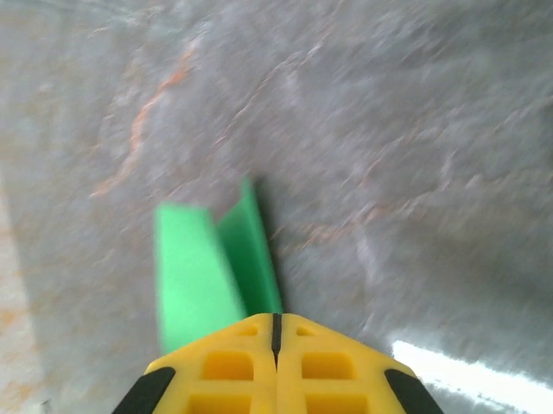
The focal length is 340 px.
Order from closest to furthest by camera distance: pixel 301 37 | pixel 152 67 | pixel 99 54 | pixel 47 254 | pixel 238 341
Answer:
pixel 238 341 → pixel 301 37 → pixel 152 67 → pixel 99 54 → pixel 47 254

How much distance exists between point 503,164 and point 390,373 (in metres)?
0.061

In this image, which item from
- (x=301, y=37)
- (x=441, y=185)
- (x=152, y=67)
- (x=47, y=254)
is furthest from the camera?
(x=47, y=254)

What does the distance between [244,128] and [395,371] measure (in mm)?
111

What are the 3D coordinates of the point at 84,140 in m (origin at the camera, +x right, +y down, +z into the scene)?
(-0.155, -0.051, 0.265)

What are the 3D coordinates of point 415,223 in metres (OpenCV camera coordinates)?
(0.042, 0.006, 0.104)

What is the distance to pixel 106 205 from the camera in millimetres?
258

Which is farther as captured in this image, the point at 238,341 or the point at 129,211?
the point at 129,211

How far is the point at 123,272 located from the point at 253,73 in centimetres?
19.5

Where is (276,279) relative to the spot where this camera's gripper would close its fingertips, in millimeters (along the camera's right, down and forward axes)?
(-2, -2, 56)

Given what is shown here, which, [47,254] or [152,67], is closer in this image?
[152,67]

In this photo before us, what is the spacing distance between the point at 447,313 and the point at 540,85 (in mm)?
67

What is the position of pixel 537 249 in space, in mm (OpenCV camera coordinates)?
(65, 12, 85)

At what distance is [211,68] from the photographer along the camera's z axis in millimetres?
153

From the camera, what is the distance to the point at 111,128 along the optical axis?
23.0cm

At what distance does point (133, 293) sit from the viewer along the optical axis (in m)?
0.255

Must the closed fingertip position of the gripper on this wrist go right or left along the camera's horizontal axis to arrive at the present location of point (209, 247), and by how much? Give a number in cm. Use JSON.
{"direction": "left", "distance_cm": 2.6}

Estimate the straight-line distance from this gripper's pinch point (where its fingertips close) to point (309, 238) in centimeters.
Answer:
4.7

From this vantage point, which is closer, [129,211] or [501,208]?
[501,208]

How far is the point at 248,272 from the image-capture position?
0.492 ft

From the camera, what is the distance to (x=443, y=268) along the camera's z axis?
0.101 meters

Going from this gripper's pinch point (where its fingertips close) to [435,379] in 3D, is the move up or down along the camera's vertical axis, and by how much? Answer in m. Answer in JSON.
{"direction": "down", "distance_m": 0.022}

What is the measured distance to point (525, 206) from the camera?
3.34 inches

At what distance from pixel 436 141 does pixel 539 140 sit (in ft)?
0.078

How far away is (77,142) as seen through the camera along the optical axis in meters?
0.276

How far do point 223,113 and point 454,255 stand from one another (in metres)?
0.110

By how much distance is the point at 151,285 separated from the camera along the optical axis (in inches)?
9.12
